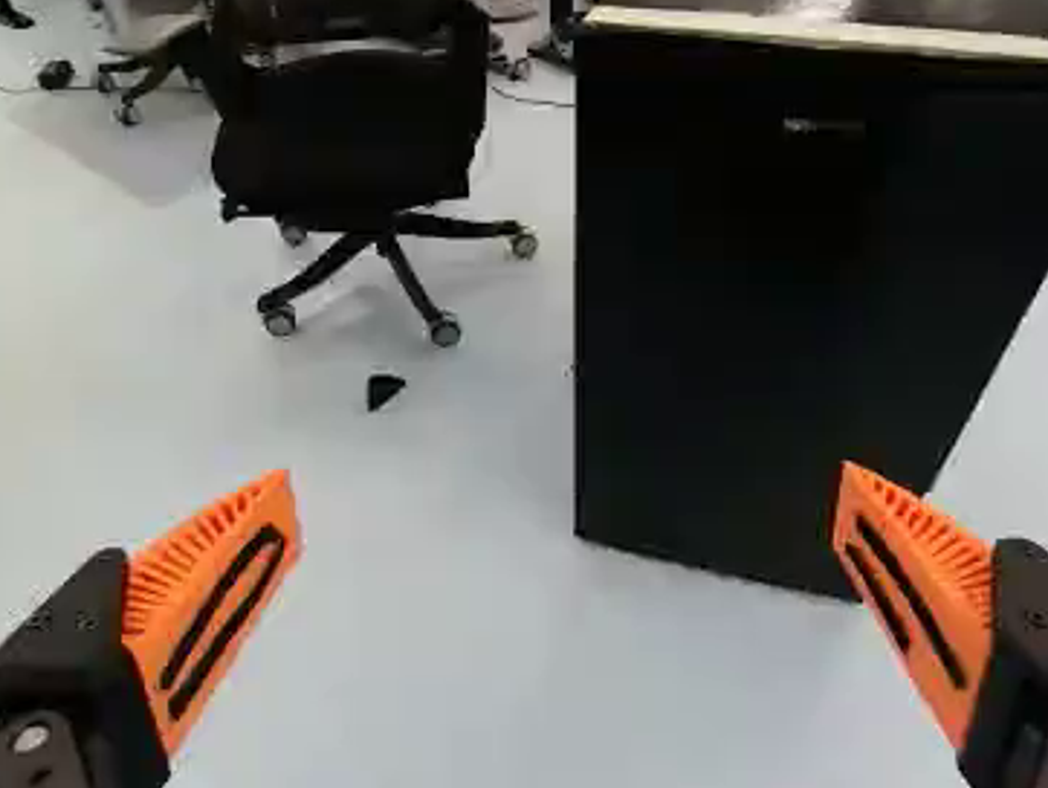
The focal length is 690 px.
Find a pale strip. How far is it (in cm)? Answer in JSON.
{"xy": [829, 39], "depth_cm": 57.5}
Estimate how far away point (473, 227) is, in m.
1.623
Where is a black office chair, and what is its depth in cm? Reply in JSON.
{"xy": [340, 18], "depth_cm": 127.2}
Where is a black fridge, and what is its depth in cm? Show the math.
Location: (814, 291)
Endpoints: (574, 256), (1040, 284)
Apparent span = √((1040 - 574)² + (284 - 256)²) = 467 px
Real span ≈ 45.2 cm
Depth = focal length · real span / apparent span = 690 · 45.2 / 467 = 66.8 cm
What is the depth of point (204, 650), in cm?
13.7
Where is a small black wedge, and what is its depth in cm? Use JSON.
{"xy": [386, 395], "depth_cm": 135.3}
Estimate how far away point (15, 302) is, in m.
1.601
